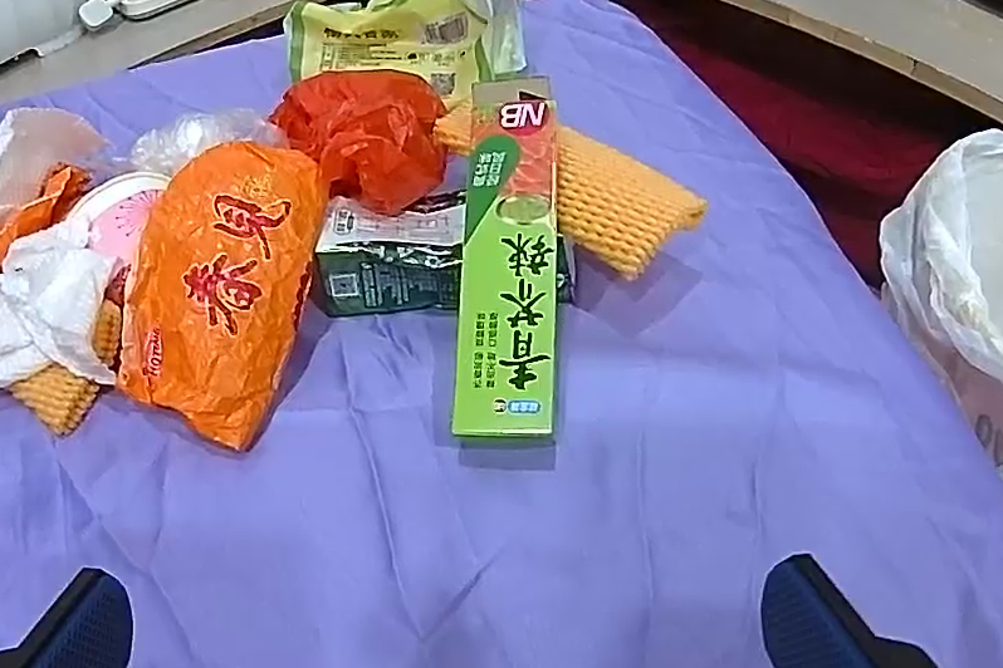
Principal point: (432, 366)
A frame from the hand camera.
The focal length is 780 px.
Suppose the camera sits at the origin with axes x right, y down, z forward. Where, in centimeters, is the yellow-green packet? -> [-2.2, -20.4, 46.8]
